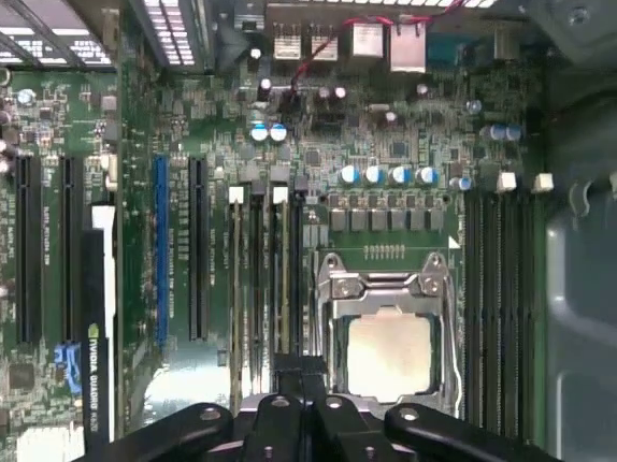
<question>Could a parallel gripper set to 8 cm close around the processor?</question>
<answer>yes</answer>
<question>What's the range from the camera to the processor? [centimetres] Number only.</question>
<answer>21.5</answer>
